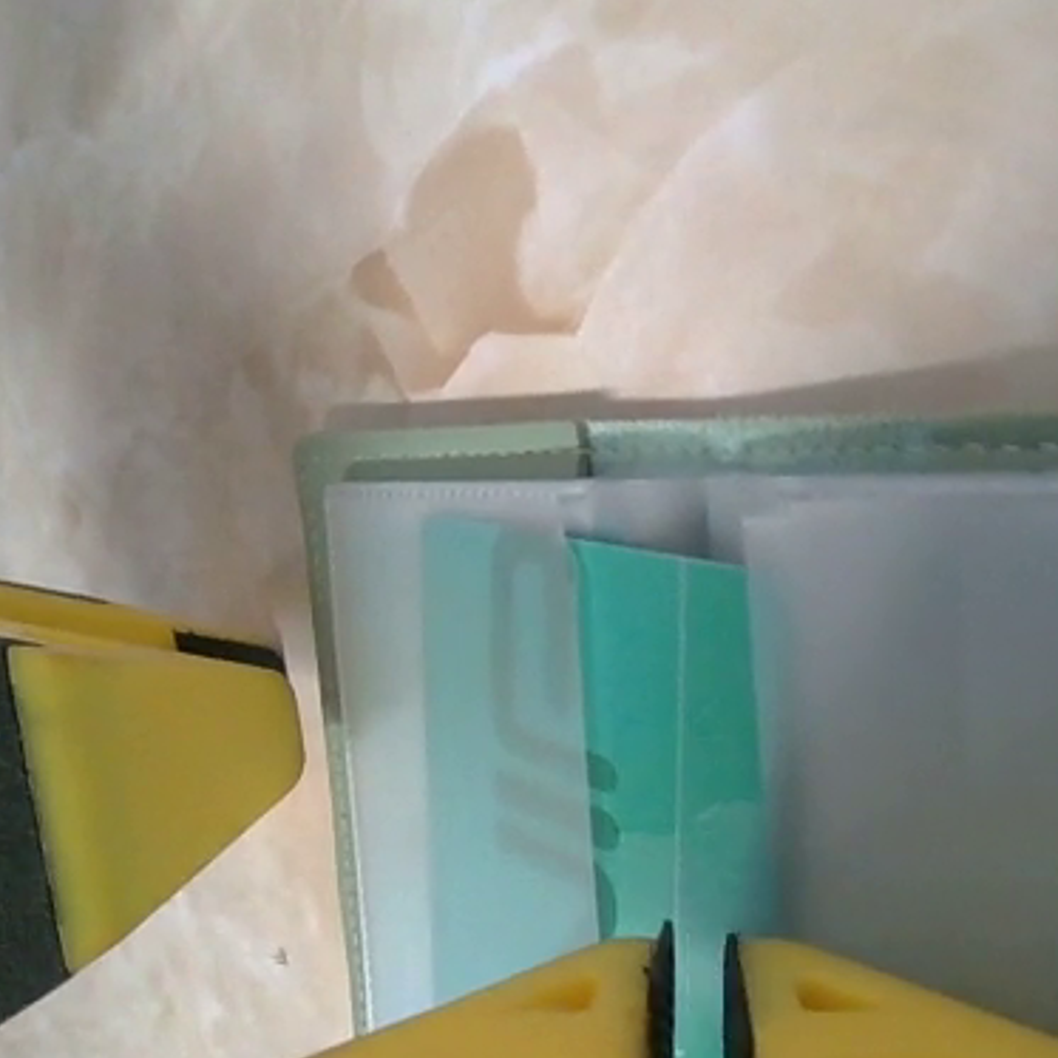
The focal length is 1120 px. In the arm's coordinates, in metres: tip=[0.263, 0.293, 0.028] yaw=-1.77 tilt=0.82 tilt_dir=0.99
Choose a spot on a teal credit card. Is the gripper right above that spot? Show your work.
Teal credit card: pixel (662, 702)
Where the gripper would land: (721, 980)
Error right in the image ≈ -0.008 m
Error up in the image ≈ 0.023 m
Image right, in the arm's axes = (cos(yaw), sin(yaw)) = (cos(-1.77), sin(-1.77)) = (-0.198, -0.980)
Image up, in the arm's axes = (-sin(yaw), cos(yaw)) = (0.980, -0.198)
Move = error right × image right + error up × image up = -0.008 × (-0.198, -0.980) + 0.023 × (0.980, -0.198) = (0.024, 0.003) m
Goal = tip + move = (0.263, 0.293) + (0.024, 0.003) = (0.287, 0.296) m
Distance to move = √(0.024² + 0.003²) = 0.024 m
Lined up (within 0.02 m)? 0.024 ≥ 0.02, so no
